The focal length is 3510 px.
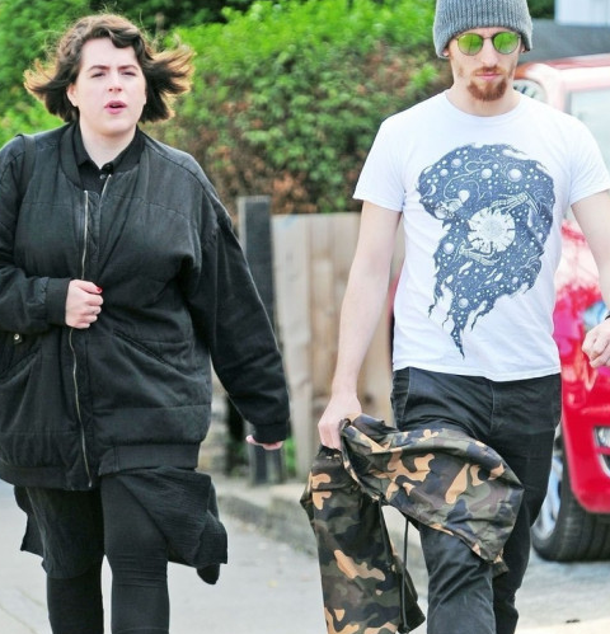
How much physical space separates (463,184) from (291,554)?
23.5ft

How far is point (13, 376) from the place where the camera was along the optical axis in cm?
802

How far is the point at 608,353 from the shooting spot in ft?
24.4

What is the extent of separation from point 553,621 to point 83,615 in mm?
3369

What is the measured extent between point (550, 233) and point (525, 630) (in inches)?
151

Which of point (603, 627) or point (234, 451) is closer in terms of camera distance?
point (603, 627)

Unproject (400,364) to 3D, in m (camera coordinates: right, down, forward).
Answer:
(0.21, 0.10, 7.76)

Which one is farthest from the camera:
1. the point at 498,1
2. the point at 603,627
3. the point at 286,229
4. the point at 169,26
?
the point at 169,26

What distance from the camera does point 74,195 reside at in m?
7.96

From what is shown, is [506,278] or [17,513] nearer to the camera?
[506,278]

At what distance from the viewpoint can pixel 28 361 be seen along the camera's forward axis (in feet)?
26.2

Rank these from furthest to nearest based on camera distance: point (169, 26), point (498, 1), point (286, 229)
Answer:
1. point (169, 26)
2. point (286, 229)
3. point (498, 1)

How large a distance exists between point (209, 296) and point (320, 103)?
29.1 feet

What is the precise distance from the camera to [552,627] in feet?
37.1

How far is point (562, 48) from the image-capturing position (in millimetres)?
17980

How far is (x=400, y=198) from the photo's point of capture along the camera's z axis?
7.73 m

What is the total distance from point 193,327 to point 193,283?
194 millimetres

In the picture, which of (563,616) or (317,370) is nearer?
(563,616)

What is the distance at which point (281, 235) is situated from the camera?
15.8 m

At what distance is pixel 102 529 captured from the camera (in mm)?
8237

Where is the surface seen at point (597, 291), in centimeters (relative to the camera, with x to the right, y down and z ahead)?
(98, -9, 1179)

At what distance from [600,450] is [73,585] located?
3949 mm

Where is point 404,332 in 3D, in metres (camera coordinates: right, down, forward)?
(0.22, 0.03, 7.77)
